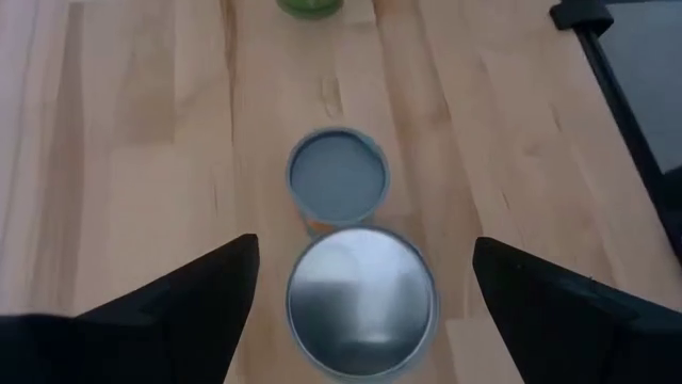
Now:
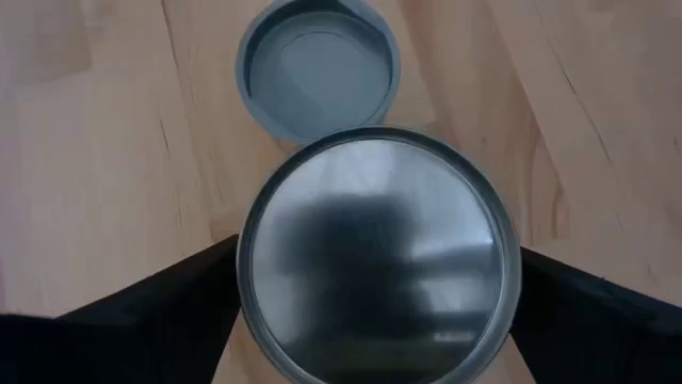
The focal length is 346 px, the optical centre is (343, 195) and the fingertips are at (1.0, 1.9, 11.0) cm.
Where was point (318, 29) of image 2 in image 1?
[340, 148]
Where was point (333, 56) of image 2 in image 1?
[347, 166]
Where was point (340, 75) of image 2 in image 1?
[350, 179]
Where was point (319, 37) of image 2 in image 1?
[340, 153]
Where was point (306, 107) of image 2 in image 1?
[326, 197]
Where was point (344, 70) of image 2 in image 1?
[353, 177]
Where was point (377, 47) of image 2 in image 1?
[376, 166]
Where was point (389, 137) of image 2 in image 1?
[379, 231]
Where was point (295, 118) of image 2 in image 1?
[318, 204]
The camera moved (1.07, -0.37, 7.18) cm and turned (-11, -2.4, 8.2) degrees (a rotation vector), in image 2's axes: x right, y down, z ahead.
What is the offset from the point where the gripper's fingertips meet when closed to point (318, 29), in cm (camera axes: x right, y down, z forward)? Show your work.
In image 1: (340, 148)
Lens distortion: small
With the camera's turn undone = (340, 148) rotated by (11, 2.4, -8.2) degrees = (343, 78)
Shift in y = 78 - 29 = 49 px
Pixels from centre = 78 - 195 = -117 px
Depth = (focal length × move down - pixels from centre × move ahead) / shift = (346 × (-0.37) - (-117) × 7.18) / 49 = (-128.02 - (-840.06)) / 49 = 712.04 / 49 = 14.5 cm
Right of the camera = (x - centre x) × depth / focal length = (318 - 343) × 14.5 / 346 = -1.0 cm
Down from the camera = (y - centre y) × depth / focal length = (29 - 195) × 14.5 / 346 = -7.0 cm
Offset = (right, down, depth) - fingertips = (-1.0, -7.0, 14.5) - (1.0, 1.9, 11.0) = (-2.0, -8.9, 3.5) cm
Would closing now pinch that exact spot? no
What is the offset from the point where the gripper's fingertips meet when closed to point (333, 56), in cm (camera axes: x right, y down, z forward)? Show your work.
In image 1: (347, 166)
Lens distortion: small
With the camera's turn undone = (347, 166) rotated by (11, 2.4, -8.2) degrees = (353, 96)
Shift in y = 96 - 56 = 40 px
Pixels from centre = 96 - 195 = -99 px
Depth = (focal length × move down - pixels from centre × move ahead) / shift = (346 × (-0.37) - (-99) × 7.18) / 40 = (-128.02 - (-710.82)) / 40 = 582.8 / 40 = 14.6 cm
Right of the camera = (x - centre x) × depth / focal length = (333 - 343) × 14.6 / 346 = -0.4 cm
Down from the camera = (y - centre y) × depth / focal length = (56 - 195) × 14.6 / 346 = -5.9 cm
Offset = (right, down, depth) - fingertips = (-0.4, -5.9, 14.6) - (1.0, 1.9, 11.0) = (-1.4, -7.8, 3.6) cm
Would closing now pinch that exact spot? no
